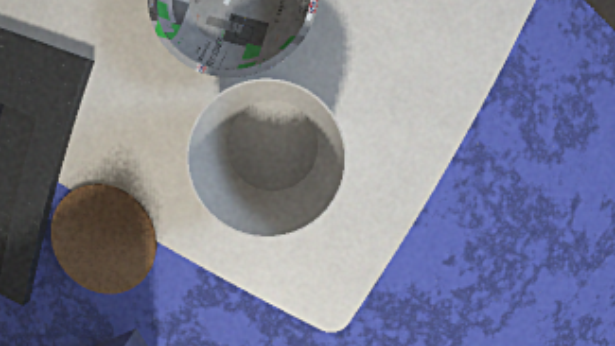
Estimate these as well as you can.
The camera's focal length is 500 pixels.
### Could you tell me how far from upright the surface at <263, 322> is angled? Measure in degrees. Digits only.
90

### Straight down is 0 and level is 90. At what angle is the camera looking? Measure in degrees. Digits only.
9

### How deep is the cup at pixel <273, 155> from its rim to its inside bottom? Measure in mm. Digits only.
74

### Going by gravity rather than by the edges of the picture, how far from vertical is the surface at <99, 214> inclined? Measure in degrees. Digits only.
90

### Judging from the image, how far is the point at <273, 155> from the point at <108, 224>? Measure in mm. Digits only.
134

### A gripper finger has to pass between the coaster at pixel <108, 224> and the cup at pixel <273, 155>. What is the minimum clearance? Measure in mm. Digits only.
71

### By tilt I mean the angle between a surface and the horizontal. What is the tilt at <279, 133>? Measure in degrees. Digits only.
0

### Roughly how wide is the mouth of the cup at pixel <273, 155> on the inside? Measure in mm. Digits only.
86

